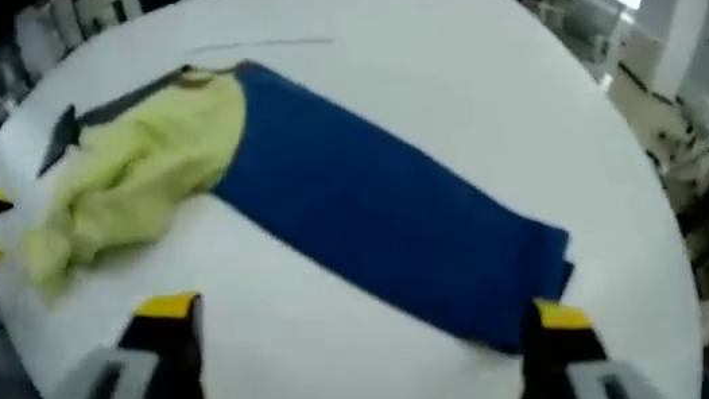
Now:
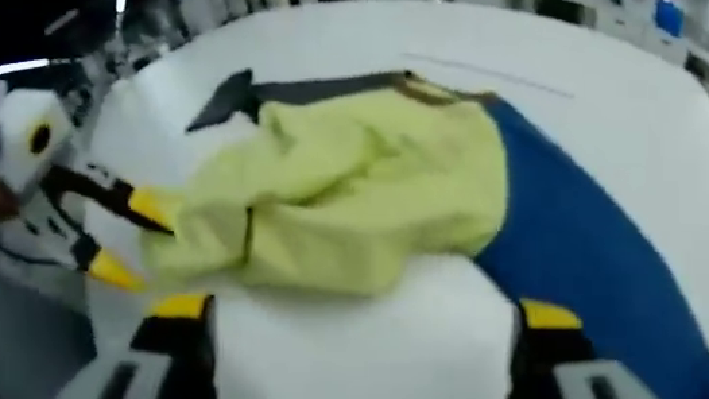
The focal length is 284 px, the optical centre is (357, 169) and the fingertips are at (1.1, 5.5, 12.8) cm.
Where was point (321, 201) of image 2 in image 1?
[119, 184]
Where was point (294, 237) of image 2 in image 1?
[97, 214]
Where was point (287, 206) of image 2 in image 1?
[90, 193]
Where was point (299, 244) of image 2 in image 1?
[102, 219]
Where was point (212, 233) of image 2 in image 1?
[59, 235]
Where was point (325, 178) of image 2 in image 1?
[113, 166]
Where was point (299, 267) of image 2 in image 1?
[102, 234]
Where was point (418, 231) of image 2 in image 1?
[167, 183]
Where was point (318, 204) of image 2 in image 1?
[116, 186]
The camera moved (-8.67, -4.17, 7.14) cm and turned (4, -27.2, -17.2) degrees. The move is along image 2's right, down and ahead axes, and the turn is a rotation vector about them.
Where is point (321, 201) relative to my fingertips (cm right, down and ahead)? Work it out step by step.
Match in image 1: (119, 184)
Lens distortion: too large to triangulate
Estimated depth ≈ 19.7 cm
Right of the camera = (x - centre x) × depth / focal length = (321 - 357) × 19.7 / 284 = -2.5 cm
Down from the camera = (y - centre y) × depth / focal length = (201 - 169) × 19.7 / 284 = 2.2 cm
From the fingertips = (right, down, depth) - fingertips = (-2.5, 2.2, 19.7) - (1.1, 5.5, 12.8) = (-3.6, -3.3, 6.9) cm
Between the fingers? no
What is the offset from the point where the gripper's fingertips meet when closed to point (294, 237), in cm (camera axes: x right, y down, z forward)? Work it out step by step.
Match in image 1: (97, 214)
Lens distortion: too large to triangulate
Estimated depth ≈ 16.8 cm
Right of the camera ≈ -3.8 cm
Down from the camera ≈ 4.2 cm
From the fingertips = (right, down, depth) - fingertips = (-3.8, 4.2, 16.8) - (1.1, 5.5, 12.8) = (-4.9, -1.3, 4.0) cm
Between the fingers? no
